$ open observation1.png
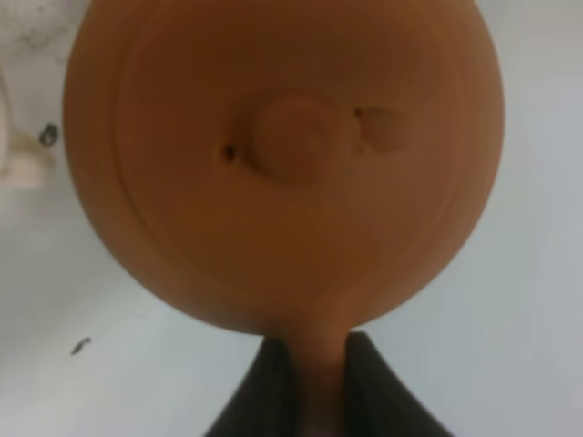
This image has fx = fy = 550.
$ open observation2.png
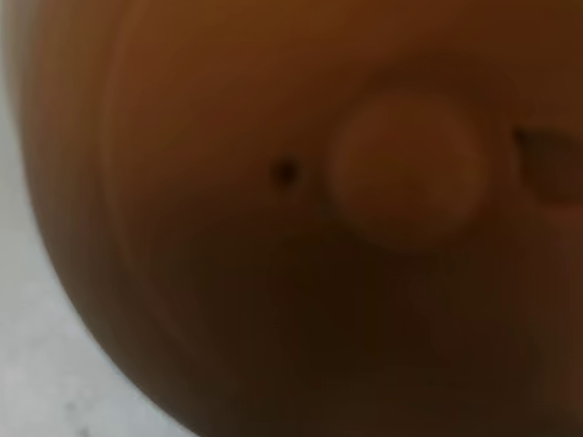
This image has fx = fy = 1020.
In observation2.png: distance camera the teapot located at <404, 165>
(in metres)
0.092
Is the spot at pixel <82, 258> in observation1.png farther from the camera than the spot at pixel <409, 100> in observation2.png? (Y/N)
Y
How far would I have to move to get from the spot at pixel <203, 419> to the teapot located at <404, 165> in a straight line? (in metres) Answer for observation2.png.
0.036
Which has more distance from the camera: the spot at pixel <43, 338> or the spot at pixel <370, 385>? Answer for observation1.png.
spot at pixel <43, 338>
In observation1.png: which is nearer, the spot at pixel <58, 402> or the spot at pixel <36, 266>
spot at pixel <36, 266>
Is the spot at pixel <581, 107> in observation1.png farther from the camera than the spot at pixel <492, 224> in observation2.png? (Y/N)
Y
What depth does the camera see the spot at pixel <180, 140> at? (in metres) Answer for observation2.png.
0.096
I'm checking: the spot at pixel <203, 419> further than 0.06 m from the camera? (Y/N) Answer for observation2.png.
Y
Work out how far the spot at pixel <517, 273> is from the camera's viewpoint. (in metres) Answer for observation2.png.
0.095
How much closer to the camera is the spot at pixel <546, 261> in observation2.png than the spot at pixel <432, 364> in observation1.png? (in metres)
0.297
